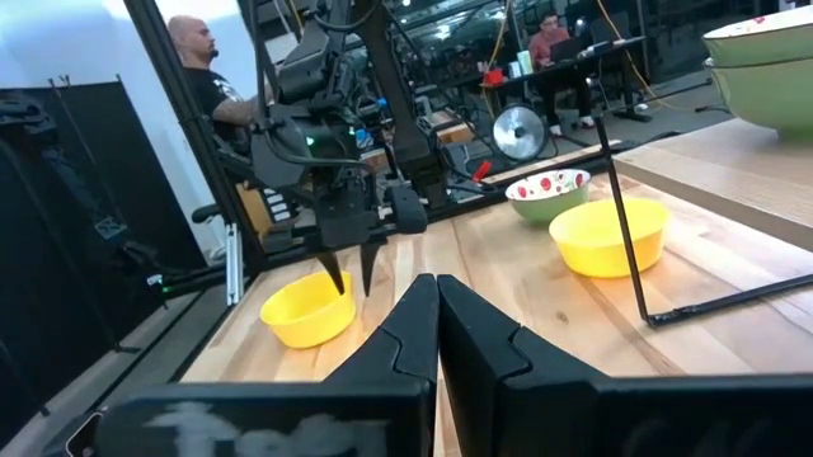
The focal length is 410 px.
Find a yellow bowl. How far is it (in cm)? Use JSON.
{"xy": [318, 319], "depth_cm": 47.0}
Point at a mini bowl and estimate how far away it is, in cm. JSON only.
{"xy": [766, 94], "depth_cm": 21.7}
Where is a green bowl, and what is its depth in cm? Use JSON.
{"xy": [554, 183], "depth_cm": 64.1}
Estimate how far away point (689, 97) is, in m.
3.938
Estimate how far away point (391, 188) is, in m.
0.521
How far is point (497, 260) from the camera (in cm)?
54.5
